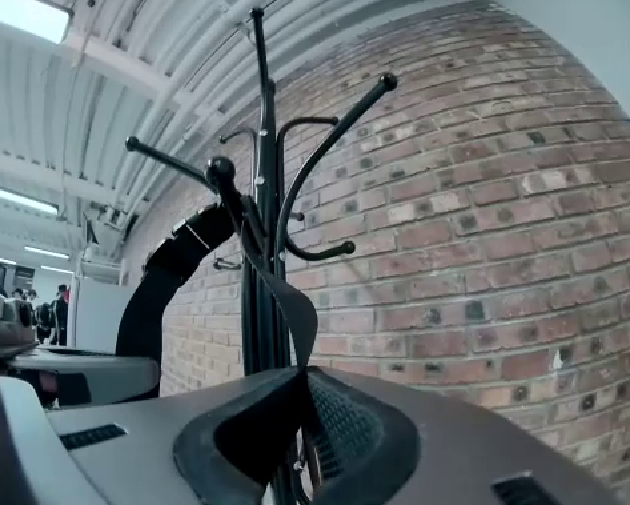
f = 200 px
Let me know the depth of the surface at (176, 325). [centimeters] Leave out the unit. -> 91.1
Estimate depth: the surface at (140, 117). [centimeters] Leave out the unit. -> 121.4
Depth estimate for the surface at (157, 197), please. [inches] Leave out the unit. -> 68.9
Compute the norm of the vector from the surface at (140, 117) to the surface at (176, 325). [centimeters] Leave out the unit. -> 178.4
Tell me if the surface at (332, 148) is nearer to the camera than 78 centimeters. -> Yes
